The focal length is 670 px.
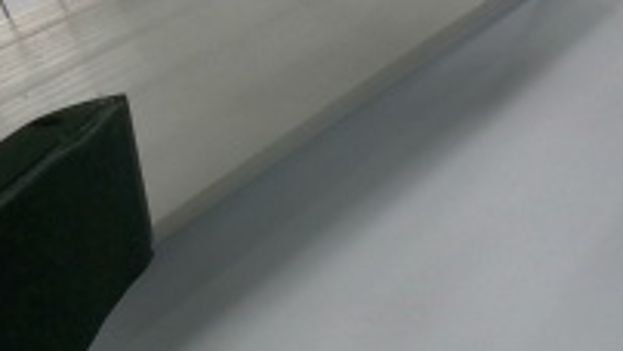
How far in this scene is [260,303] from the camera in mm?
245

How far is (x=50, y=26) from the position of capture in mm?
330

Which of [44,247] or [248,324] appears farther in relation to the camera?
[248,324]

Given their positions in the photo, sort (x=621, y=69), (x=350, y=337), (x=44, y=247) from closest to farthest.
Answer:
(x=44, y=247) → (x=350, y=337) → (x=621, y=69)

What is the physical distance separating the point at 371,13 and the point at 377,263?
135mm

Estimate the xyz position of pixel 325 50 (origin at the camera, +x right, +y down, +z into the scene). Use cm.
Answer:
(0.7, -5.8, 30.9)

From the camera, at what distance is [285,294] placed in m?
0.25

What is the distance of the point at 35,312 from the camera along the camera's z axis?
0.248 feet

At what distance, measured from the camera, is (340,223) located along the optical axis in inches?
10.42

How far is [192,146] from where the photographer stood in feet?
0.90

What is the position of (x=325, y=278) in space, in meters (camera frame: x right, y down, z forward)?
(0.006, 0.038, 0.249)

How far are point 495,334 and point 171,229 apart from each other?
0.403ft

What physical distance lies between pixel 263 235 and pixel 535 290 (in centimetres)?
10.4

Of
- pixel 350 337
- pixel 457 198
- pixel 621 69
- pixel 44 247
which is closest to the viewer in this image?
pixel 44 247

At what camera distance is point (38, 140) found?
0.08m

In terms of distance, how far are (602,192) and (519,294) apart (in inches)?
2.49

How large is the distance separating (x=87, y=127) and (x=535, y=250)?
201mm

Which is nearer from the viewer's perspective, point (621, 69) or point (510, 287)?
point (510, 287)

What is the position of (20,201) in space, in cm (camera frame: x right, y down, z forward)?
(-2.9, 0.3, 7.3)

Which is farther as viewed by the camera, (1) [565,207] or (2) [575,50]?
(2) [575,50]

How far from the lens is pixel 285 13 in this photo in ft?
1.08

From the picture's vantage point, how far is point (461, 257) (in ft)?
0.82

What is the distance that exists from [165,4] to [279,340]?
0.18 m
